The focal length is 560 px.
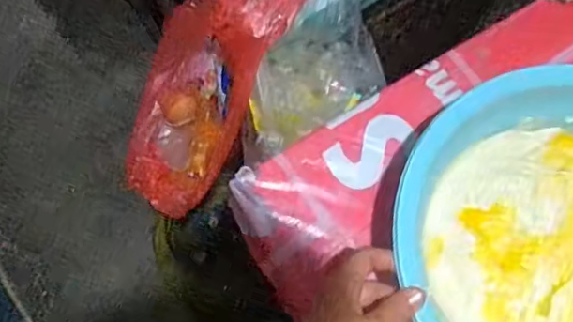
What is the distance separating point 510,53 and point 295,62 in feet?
0.701

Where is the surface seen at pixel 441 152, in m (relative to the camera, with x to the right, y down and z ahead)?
(0.123, -0.007, 0.455)

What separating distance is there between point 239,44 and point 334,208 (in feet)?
0.651

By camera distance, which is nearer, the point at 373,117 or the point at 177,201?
the point at 373,117

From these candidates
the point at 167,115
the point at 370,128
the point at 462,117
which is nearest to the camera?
the point at 462,117

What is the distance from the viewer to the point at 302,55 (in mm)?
611

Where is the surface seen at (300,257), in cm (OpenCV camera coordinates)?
(1.2, 8.5, 49.2)

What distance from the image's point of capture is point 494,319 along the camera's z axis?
456mm

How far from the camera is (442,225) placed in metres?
0.477

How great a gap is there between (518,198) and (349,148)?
0.149 m

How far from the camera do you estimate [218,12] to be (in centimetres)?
56.7

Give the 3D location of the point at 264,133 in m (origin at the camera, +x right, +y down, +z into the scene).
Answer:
(-0.023, -0.028, 0.565)

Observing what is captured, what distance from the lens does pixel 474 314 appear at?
45.7cm

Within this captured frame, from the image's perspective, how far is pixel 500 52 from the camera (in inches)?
21.98

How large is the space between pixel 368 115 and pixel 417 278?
180 millimetres

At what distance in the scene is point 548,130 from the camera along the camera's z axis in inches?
20.12

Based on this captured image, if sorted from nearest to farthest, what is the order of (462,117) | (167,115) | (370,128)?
(462,117) < (370,128) < (167,115)

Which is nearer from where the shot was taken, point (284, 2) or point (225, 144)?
point (284, 2)

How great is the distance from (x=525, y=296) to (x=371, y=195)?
0.486 ft

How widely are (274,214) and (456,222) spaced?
0.505 ft

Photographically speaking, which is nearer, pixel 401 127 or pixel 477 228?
pixel 477 228

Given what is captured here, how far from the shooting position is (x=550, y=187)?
1.608ft

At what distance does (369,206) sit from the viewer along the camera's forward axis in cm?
51.1
